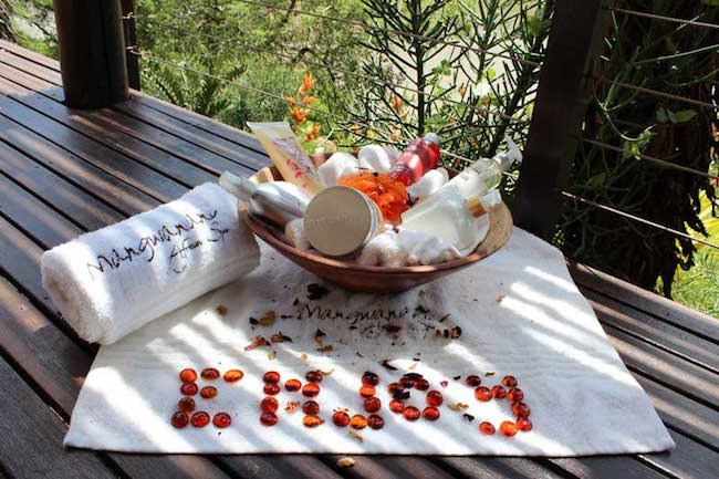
Determine whether point <471, 309> is positioned at a distance of less than 2.7 m from the camera. True or false?
True.
Distance of point <670, 373> from the lens? (in m)
About 1.22 m.
Check: the small white bottle at <452, 220> nearer than 0.6 m to camera? True or false?
False.
Where along the depth axis is the pink liquid bottle at <416, 159>, counting from the camera? (in m)
Approximately 1.33 m.
What depth would a depth sensor at the camera report for the white cloth mat? (in m)
About 1.21 m.
Please report the distance between the lens and the folded white linen at <149, 264>. (in m)
Its depth is about 1.16 m.
